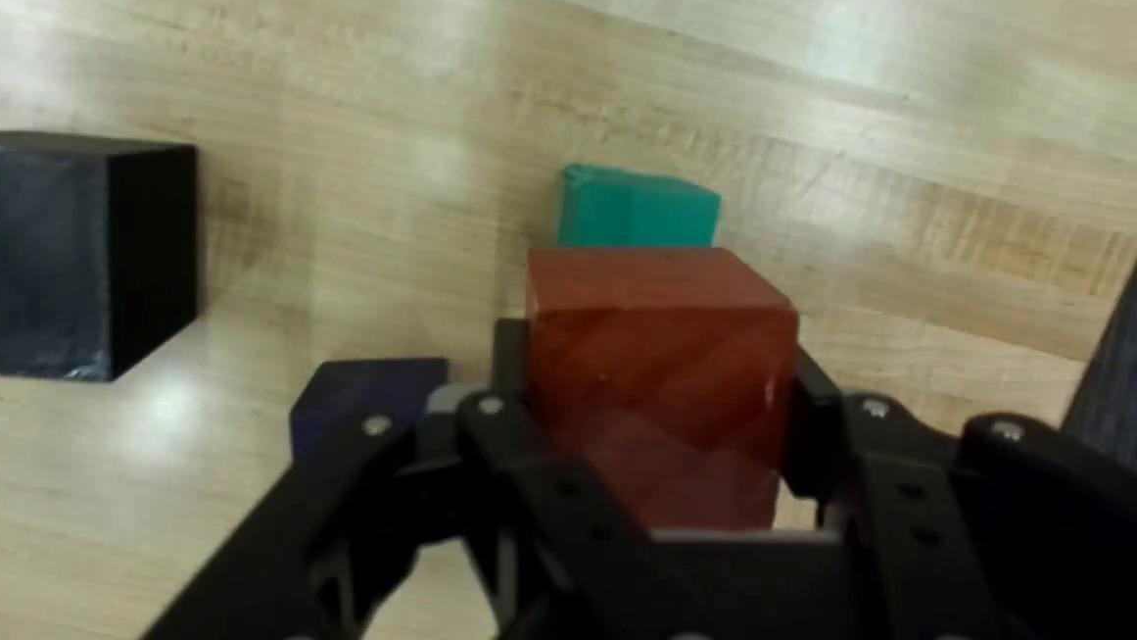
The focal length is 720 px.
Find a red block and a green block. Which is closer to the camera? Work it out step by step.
Red block: at (657, 357), depth: about 13.5 cm
Green block: at (640, 212), depth: about 22.6 cm
Compare the depths: 13.5 < 22.6
Answer: red block
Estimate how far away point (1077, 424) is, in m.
0.299
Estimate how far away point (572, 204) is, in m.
0.238
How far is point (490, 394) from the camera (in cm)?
12.5
